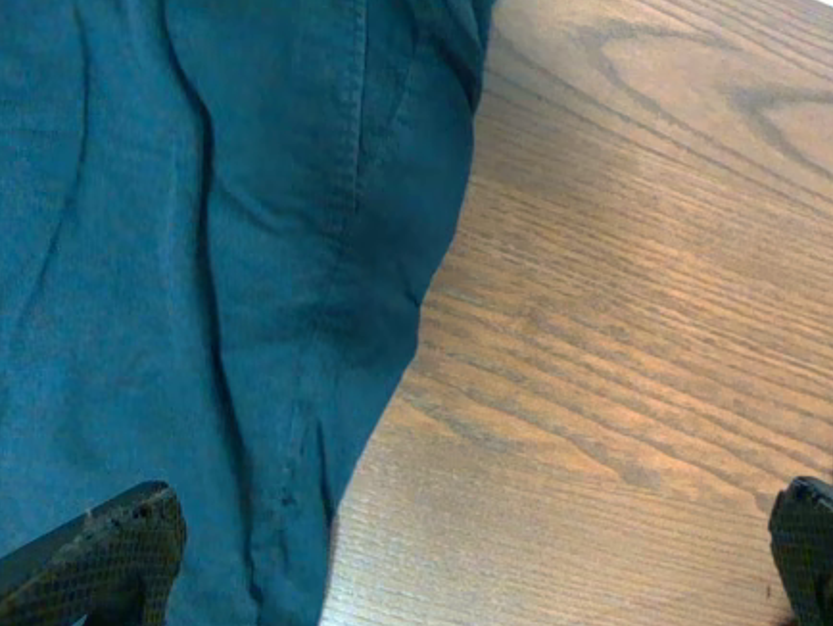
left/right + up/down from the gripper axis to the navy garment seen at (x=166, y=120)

left: 12.6 cm; up: 2.5 cm

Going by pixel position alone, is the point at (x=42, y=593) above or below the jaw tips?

below

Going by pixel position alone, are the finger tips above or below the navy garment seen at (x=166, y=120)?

below

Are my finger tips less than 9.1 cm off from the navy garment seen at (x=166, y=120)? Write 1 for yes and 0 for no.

0

